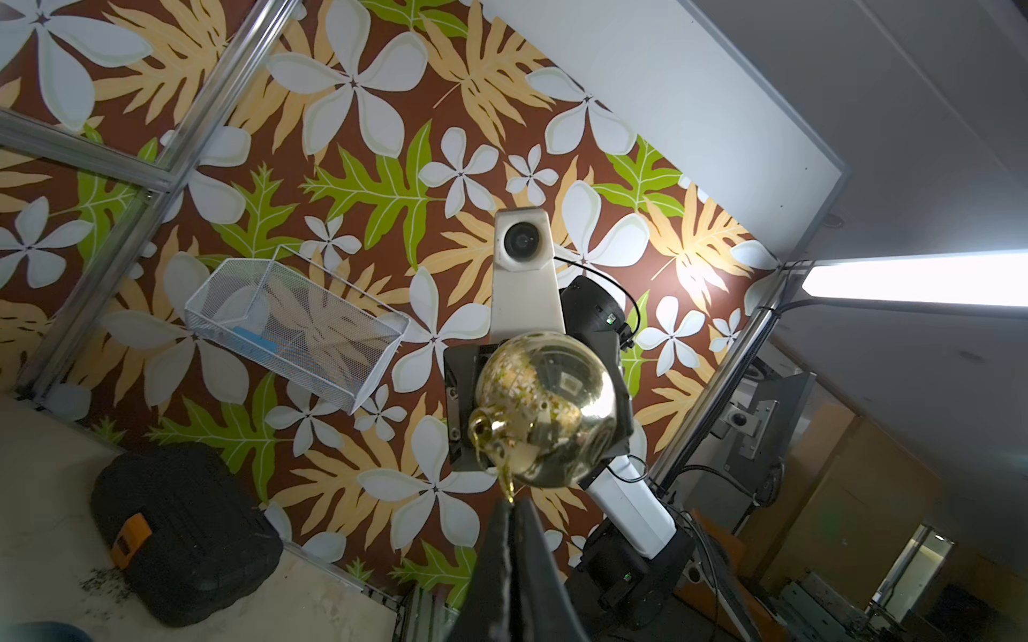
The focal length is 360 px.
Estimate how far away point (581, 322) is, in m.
0.30
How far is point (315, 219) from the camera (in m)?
0.64
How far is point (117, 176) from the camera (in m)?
0.51
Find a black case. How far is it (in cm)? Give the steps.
Pixel: (209, 556)
Edge pixels: (125, 453), (234, 601)
Size in pixels = √((234 − 125)² + (601 − 453)²) = 184 px
Actual size ≈ 25.4 cm
Distance from the camera = focal length × actual size ÷ size in pixels = 360 × 25.4 ÷ 184 = 49.7 cm
